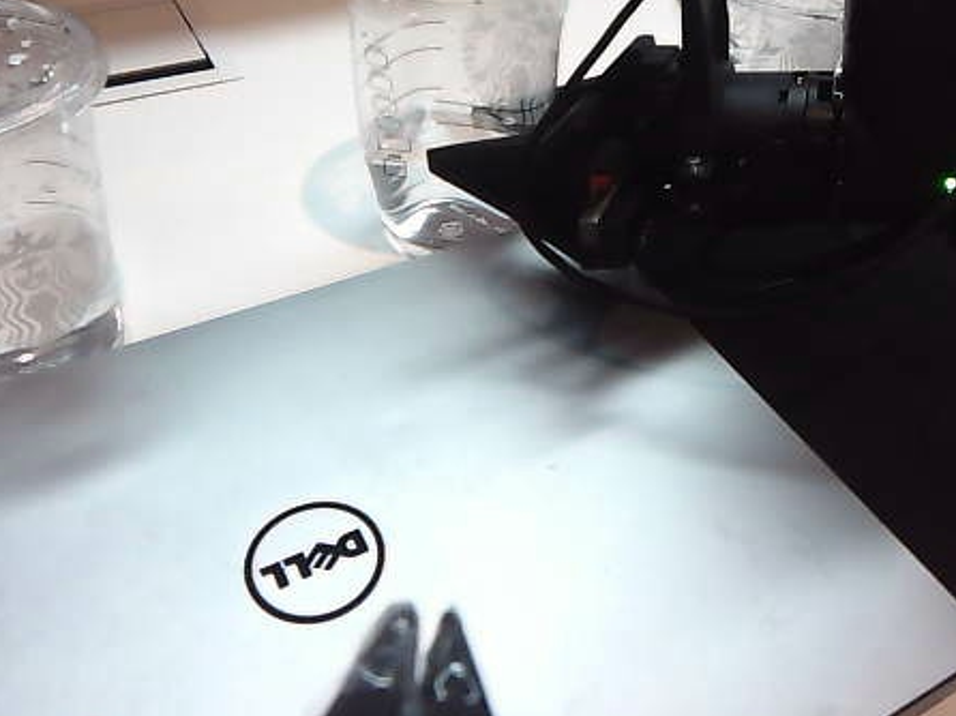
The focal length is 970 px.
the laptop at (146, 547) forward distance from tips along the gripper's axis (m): 0.144
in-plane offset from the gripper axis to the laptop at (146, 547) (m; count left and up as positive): (0.102, -0.135)
